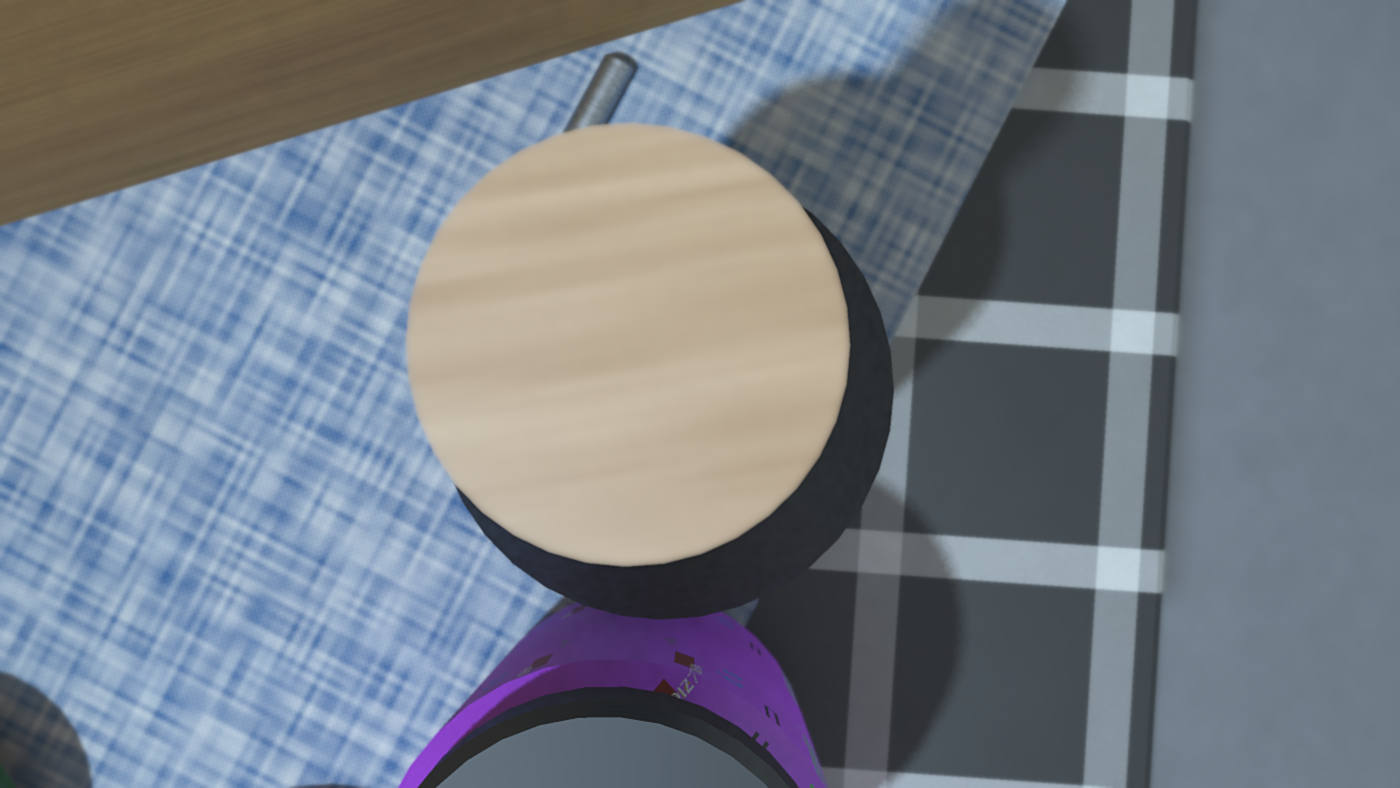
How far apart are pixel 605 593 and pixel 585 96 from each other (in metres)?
0.170

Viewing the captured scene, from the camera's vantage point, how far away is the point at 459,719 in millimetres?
223

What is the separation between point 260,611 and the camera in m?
0.331

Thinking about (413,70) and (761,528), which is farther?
(413,70)

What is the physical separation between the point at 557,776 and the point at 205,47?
5.66 inches

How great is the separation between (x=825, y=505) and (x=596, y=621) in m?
0.105

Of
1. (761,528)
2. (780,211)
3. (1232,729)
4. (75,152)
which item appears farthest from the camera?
(1232,729)

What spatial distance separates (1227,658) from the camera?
4.139 feet

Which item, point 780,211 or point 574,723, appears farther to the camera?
point 574,723

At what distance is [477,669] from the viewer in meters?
0.330

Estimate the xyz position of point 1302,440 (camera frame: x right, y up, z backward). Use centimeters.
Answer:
(51.3, -4.0, -126.7)

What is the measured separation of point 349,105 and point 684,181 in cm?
23.8

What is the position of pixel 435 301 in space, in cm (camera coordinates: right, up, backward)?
(-1.8, 0.6, -10.1)

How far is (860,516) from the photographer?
333 millimetres

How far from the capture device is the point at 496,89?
33.4 cm

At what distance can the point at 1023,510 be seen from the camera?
33.3 centimetres

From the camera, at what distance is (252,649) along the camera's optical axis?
33.0 cm
